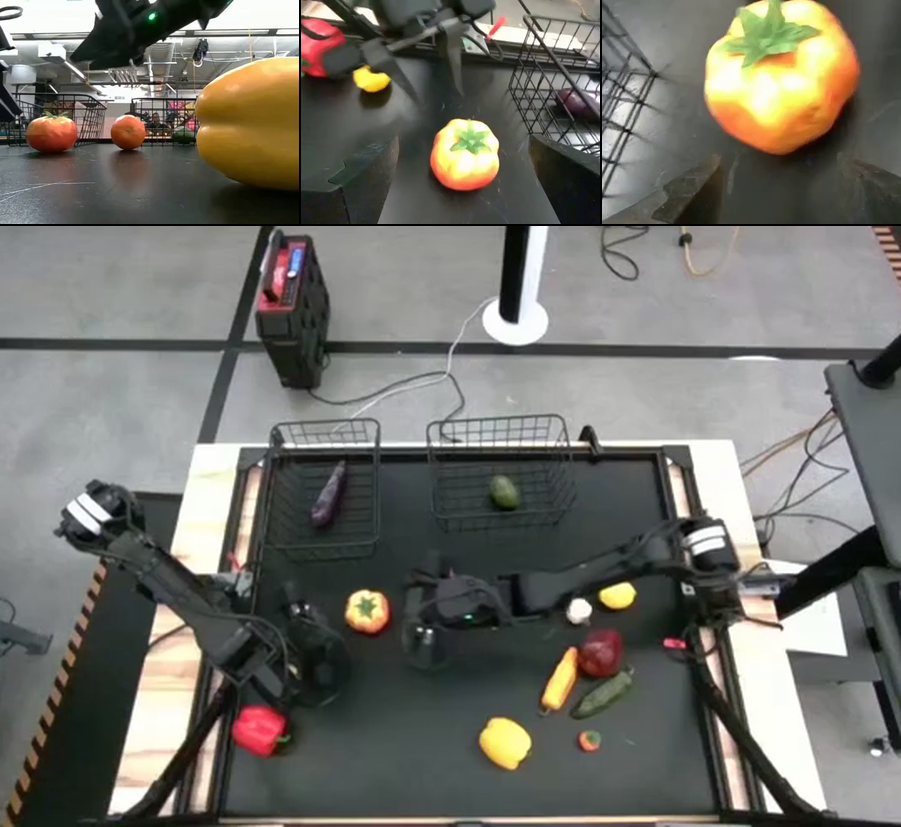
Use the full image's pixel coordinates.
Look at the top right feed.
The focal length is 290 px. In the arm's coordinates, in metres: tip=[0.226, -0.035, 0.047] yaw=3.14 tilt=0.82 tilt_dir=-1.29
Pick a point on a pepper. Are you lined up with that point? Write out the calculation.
Pepper: at (780, 76)
Going straight down, the gripper lands at: (803, 189)
Error right in the image ≈ 0.002 m
Error up in the image ≈ 0.038 m
Image right, in the arm's axes = (cos(yaw), sin(yaw)) = (cos(3.14), sin(3.14)) = (-1.000, 0.002)
Image up, in the arm's axes = (-sin(yaw), cos(yaw)) = (-0.002, -1.000)
Move = error right × image right + error up × image up = 0.002 × (-1.000, 0.002) + 0.038 × (-0.002, -1.000) = (-0.002, -0.038) m
New position = tip + move = (0.226, -0.035) + (-0.002, -0.038) = (0.224, -0.073) m
Length of the move = √((-0.002)² + (-0.038)²) = 0.038 m
Lined up (within 0.02 m)? 0.038 ≥ 0.02, so no
